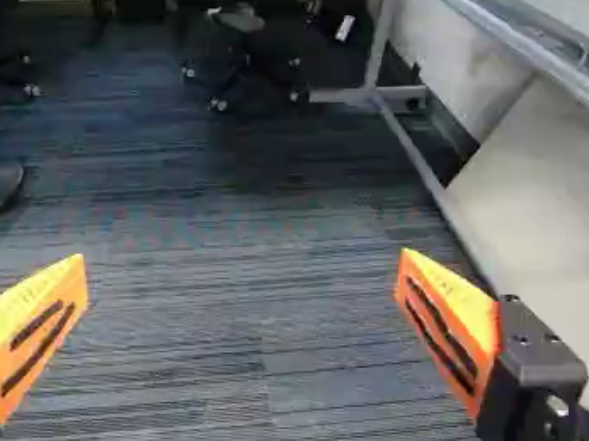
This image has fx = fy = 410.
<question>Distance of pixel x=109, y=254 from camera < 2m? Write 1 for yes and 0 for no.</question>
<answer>1</answer>
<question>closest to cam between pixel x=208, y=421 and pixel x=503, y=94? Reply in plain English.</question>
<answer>Looking at pixel x=208, y=421 and pixel x=503, y=94, the camera sits closer to pixel x=208, y=421.</answer>
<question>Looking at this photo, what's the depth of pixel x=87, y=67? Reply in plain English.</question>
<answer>Pixel x=87, y=67 has a depth from the camera of 1.98m.</answer>
